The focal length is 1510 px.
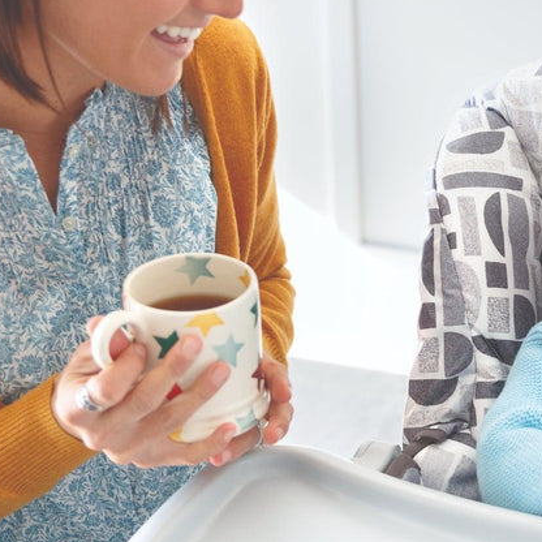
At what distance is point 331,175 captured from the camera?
322 centimetres

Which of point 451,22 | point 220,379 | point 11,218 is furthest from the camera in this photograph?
point 451,22

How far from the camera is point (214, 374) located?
1.03 metres

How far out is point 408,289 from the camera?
318 centimetres

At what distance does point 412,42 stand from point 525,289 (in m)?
1.62

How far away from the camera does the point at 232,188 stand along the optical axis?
4.56 feet

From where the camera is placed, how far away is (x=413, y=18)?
2973mm

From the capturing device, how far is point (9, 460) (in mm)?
1148

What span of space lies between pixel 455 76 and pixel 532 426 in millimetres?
1759

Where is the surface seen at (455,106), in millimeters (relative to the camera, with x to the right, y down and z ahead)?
(365, -326, 2996)

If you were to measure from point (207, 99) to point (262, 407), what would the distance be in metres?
0.34

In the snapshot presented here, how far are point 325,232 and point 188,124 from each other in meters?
1.93

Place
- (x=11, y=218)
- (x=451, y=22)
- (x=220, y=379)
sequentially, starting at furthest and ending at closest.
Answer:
(x=451, y=22), (x=11, y=218), (x=220, y=379)

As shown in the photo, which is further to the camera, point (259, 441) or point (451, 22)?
point (451, 22)

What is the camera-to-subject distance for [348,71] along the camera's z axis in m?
3.08

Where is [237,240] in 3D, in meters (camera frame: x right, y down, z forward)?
(-0.03, -0.03, 1.38)

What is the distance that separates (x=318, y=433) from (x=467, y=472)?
50.2 inches

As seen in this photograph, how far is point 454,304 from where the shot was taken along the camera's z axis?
1443 mm

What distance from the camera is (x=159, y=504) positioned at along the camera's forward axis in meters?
1.35

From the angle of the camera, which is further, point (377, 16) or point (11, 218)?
point (377, 16)

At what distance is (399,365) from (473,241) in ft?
5.06

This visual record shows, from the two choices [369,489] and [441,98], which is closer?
[369,489]

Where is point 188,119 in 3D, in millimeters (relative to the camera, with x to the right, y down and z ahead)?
(-74, -135, 1346)
